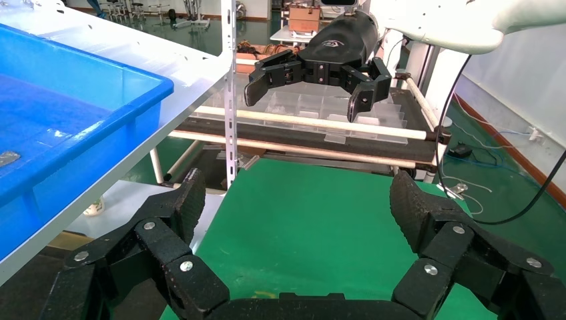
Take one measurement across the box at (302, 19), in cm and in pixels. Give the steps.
Actual size ~ 32.1 cm
Edge pixels: (289, 19), (319, 20)
Size in the image = sqrt((319 - 289)**2 + (20 - 19)**2) = 30 px
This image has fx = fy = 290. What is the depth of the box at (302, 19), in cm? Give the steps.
Depth = focal length * actual size / size in the image = 290 * 32.1 / 30 = 310.3 cm
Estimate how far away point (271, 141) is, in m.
1.035
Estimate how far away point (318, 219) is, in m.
0.654
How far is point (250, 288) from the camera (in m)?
0.502
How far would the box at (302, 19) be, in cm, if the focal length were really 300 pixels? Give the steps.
Depth = focal length * actual size / size in the image = 300 * 32.1 / 30 = 321.0 cm
